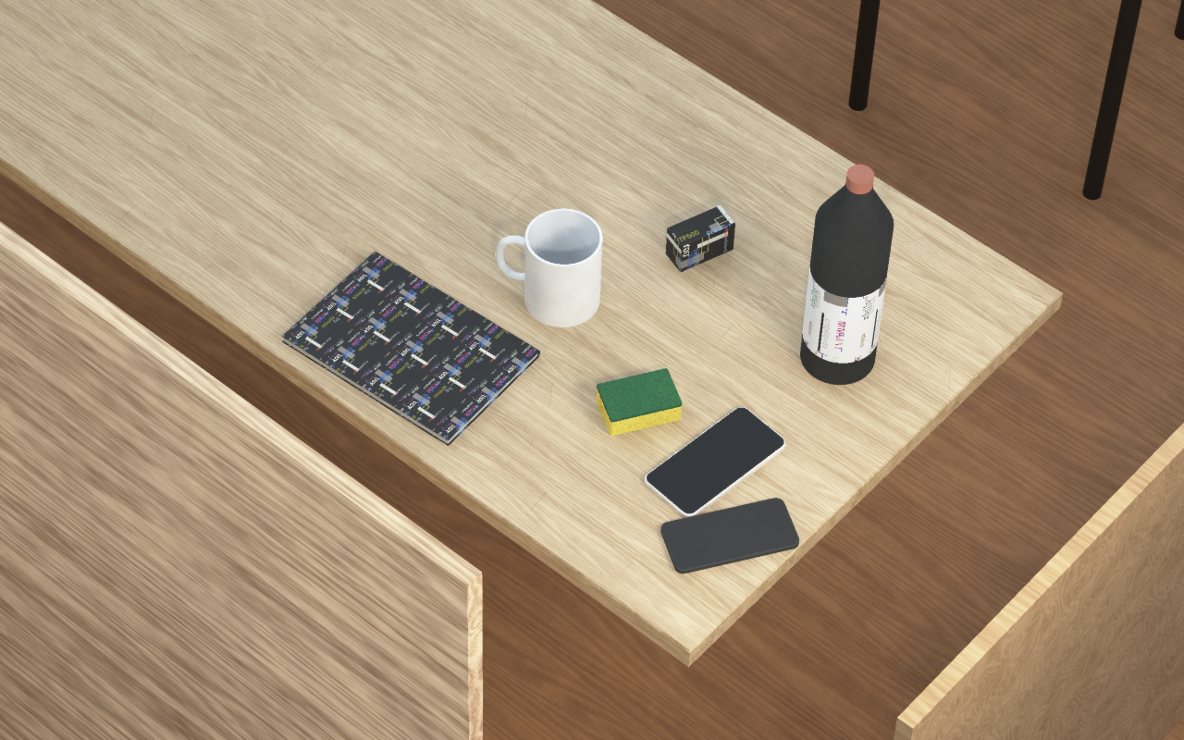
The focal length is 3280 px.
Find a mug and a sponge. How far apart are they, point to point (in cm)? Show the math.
Mug: pixel (559, 266), depth ≈ 376.7 cm
Sponge: pixel (638, 401), depth ≈ 374.0 cm
Offset across the image ≈ 18.0 cm
Depth offset = 376.7 - 374.0 = 2.7 cm
Total distance = sqrt(offset across the image^2 + depth offset^2) = sqrt(18.0^2 + 2.7^2) = 18.2 cm
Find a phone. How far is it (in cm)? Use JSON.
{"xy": [715, 462], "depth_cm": 371.5}
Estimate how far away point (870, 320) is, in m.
3.729
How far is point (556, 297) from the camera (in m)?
3.808
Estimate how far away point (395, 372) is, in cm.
378.6
